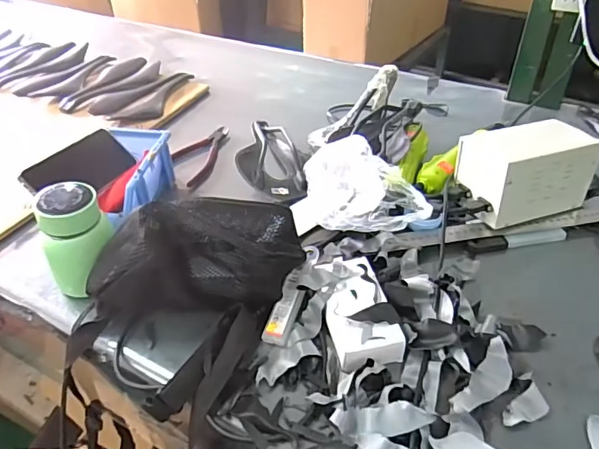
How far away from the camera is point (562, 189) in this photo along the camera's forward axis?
64.1cm

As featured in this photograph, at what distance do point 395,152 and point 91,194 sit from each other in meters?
0.413

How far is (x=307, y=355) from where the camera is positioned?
1.610 feet

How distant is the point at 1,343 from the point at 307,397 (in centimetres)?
124.2

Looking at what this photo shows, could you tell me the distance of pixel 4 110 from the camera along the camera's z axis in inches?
36.63

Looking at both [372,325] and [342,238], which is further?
[342,238]

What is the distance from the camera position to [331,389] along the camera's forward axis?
0.471m

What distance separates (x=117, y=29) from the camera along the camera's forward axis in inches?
50.28

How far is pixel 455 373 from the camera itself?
484mm

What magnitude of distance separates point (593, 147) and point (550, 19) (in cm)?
33.0

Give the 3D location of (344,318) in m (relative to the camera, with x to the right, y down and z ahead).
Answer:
(0.044, 0.094, 0.494)

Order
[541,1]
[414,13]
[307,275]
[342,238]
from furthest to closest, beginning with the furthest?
[414,13] → [541,1] → [342,238] → [307,275]

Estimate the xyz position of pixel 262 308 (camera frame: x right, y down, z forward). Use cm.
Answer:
(-4.0, 9.1, 53.4)

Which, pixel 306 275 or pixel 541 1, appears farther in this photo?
pixel 541 1

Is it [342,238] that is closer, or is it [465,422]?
[465,422]

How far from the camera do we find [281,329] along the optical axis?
0.516 meters

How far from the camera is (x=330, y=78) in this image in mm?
1079

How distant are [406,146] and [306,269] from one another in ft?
0.857

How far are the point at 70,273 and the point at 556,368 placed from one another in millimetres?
526

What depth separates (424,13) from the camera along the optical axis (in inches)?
91.09

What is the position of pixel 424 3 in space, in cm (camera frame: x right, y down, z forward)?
(58.9, -104.1, 227.4)

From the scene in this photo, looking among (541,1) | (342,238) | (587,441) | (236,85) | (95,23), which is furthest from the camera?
(95,23)

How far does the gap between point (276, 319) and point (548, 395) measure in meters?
0.274
